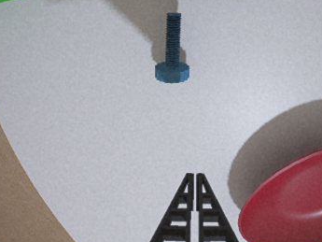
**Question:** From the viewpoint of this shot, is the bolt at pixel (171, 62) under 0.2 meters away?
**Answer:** yes

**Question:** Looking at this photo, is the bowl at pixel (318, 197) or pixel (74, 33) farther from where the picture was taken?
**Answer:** the bowl at pixel (318, 197)

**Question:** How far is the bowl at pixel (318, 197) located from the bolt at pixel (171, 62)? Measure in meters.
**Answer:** 0.221 meters

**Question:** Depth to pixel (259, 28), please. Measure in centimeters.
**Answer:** 14.2 centimeters

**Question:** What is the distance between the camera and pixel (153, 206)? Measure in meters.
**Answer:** 0.269 meters

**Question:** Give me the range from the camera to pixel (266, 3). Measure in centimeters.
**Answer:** 13.2 centimeters

